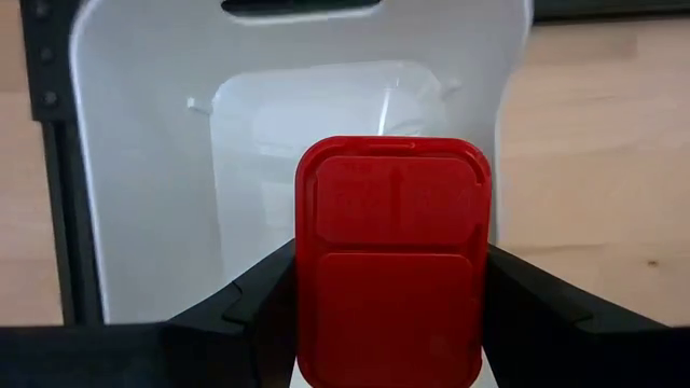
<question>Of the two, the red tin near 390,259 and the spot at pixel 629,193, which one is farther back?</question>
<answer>the spot at pixel 629,193</answer>
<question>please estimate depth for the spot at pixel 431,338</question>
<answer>8.3cm</answer>
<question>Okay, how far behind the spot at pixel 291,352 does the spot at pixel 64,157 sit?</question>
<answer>8.8cm</answer>
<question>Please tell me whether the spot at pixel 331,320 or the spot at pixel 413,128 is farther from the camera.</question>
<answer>the spot at pixel 413,128</answer>
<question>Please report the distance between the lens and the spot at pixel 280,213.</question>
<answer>18.8cm</answer>
